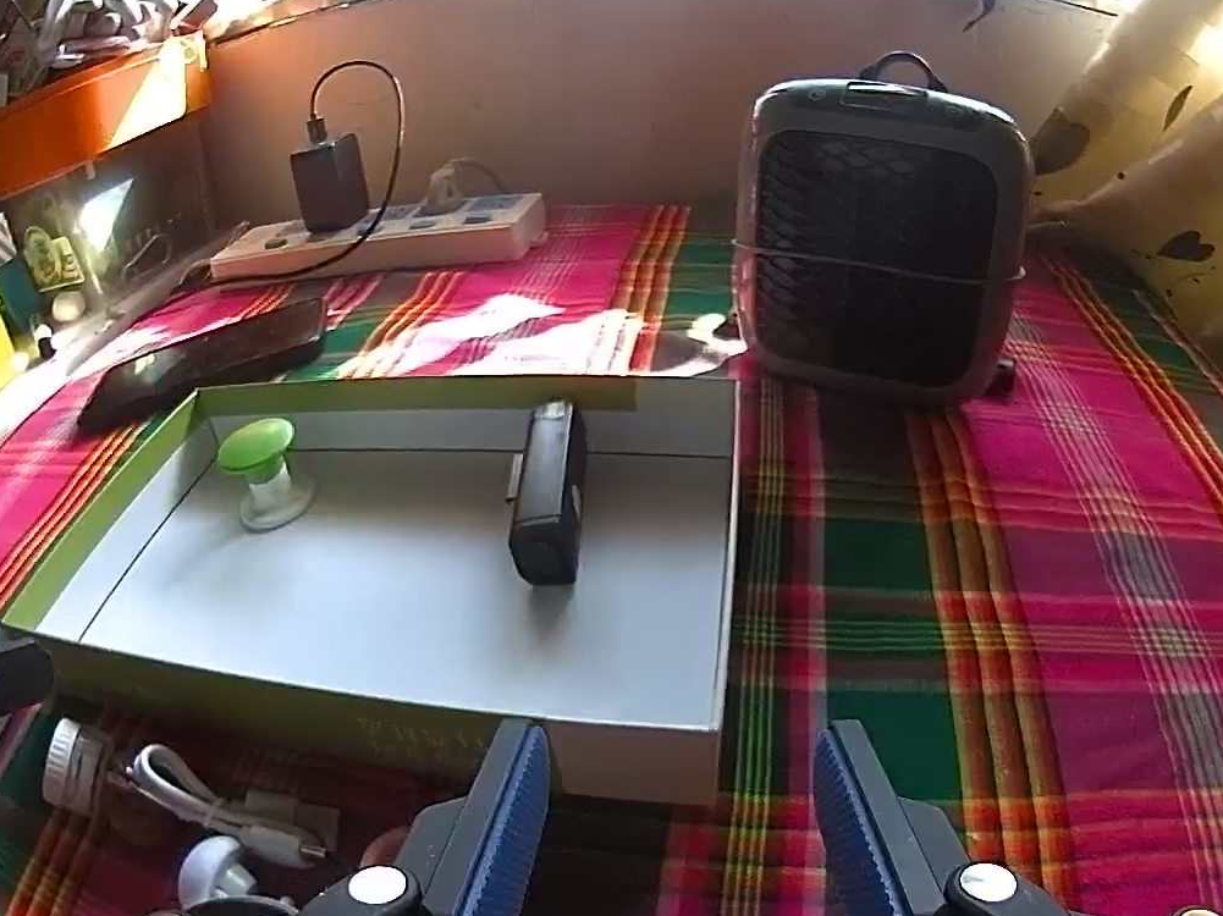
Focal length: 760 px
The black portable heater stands 13.1 cm high.
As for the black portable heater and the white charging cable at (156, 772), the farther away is the black portable heater.
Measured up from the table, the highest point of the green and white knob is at 3.3 cm.
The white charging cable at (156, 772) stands 2.7 cm high.
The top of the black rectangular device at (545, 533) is 3.0 cm above the table.
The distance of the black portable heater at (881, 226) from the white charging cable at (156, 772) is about 29.9 cm.
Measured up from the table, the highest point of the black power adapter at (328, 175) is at 8.8 cm.
